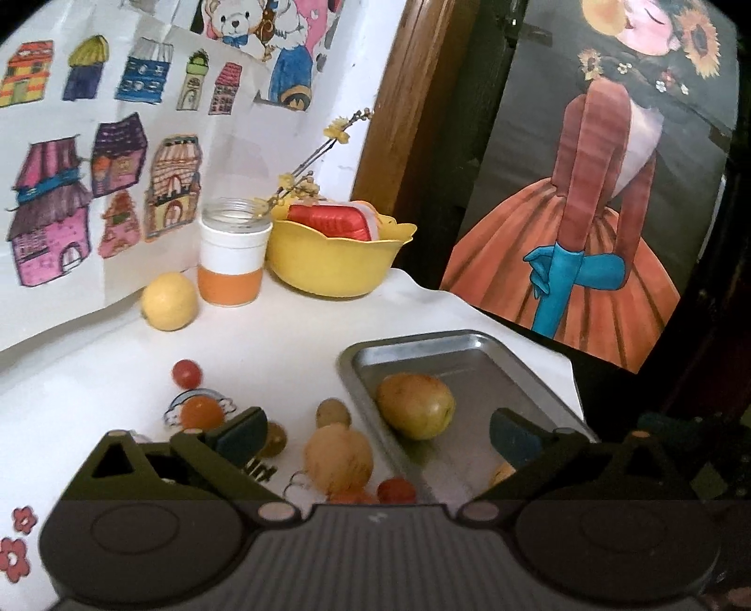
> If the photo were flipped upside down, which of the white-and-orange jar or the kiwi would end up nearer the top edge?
The kiwi
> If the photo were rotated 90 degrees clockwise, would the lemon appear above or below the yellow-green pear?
Above
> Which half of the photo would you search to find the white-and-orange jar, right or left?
Left
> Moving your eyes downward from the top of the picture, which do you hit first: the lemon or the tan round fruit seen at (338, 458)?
The lemon
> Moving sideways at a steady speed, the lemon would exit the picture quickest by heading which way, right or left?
Left
